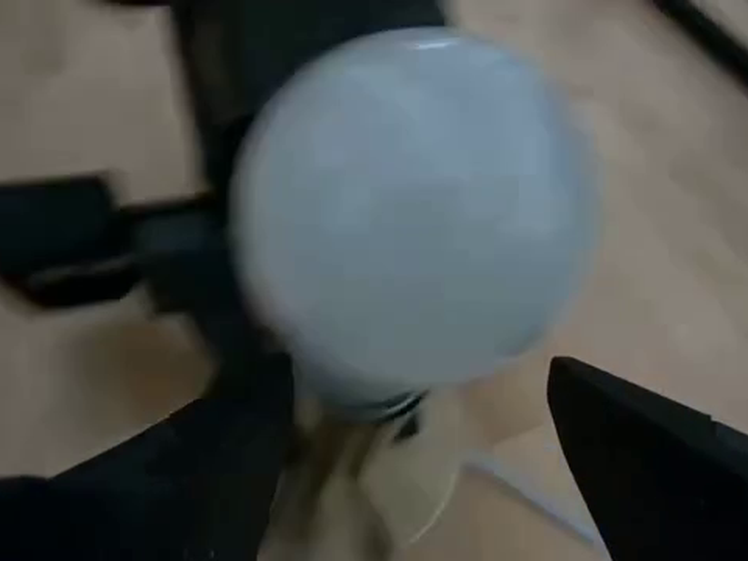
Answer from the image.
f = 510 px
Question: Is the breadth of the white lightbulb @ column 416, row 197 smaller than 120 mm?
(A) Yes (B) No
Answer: (A)

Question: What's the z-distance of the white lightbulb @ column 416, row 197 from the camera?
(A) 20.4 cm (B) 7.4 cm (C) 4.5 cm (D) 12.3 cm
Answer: (B)

